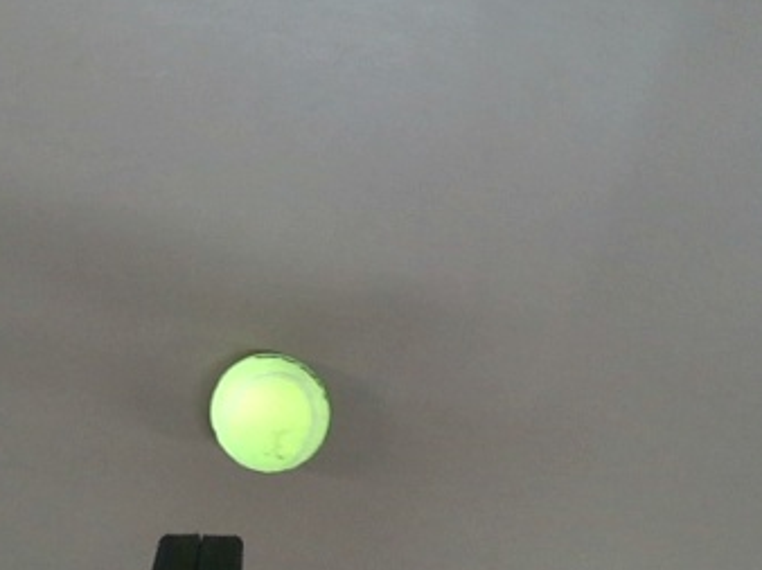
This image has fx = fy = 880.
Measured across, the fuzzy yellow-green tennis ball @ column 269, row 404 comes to 6cm.
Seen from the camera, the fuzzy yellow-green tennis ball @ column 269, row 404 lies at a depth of 46cm.
